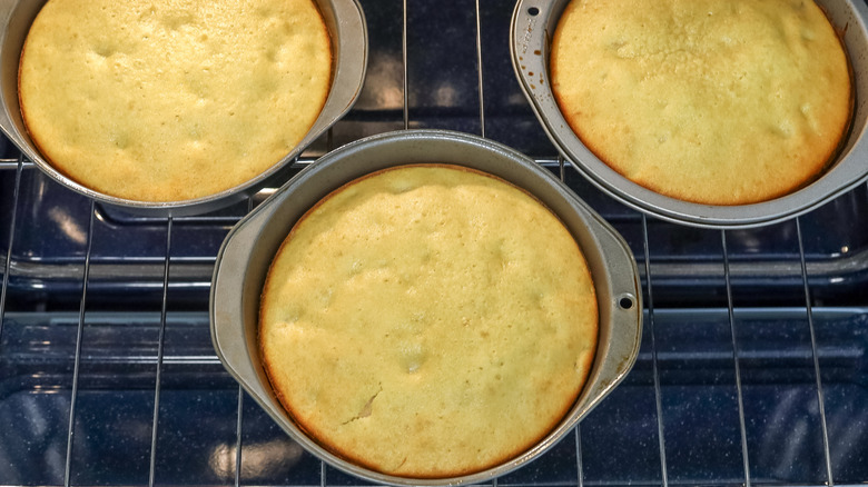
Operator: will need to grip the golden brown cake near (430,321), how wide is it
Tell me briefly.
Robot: About 21.8 centimetres, judging by the image.
